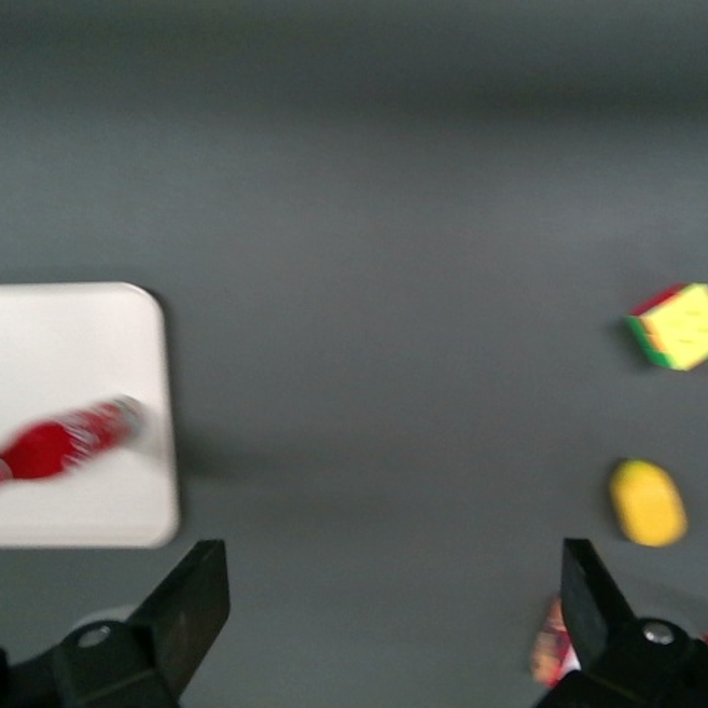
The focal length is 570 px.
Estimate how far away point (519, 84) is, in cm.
52.2
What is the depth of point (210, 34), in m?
0.528
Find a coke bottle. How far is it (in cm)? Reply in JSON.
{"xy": [58, 443], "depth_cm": 43.3}
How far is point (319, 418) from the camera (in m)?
0.560
